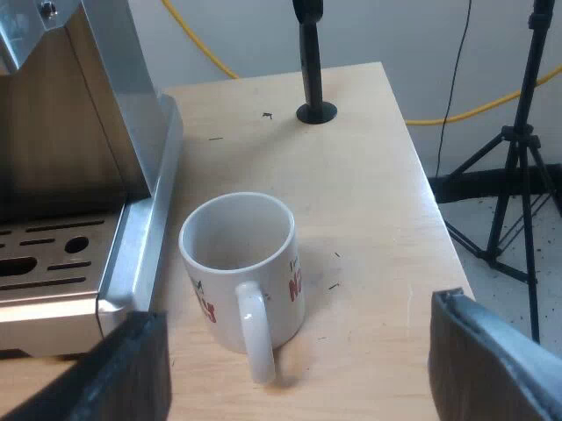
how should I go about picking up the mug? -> Grip it gently by the handle or the rim and keep it upright, staying clear of the metal machine beside it.
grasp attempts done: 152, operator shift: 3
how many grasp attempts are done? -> 152 grasp attempts are done.
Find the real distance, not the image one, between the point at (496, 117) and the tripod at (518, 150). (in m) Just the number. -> 0.231
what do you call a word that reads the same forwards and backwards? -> A palindrome.
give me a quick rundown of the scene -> A white mug with red lettering sits on a light wooden table, next to a metal machine with a slotted tray on the left. A black post with a round base stands toward the back of the table. Behind it there's a pale wall with a yellow cable, and a black stand on the floor to the right.
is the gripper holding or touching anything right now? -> No, the gripper's jaws are open and nothing is between them in contact.
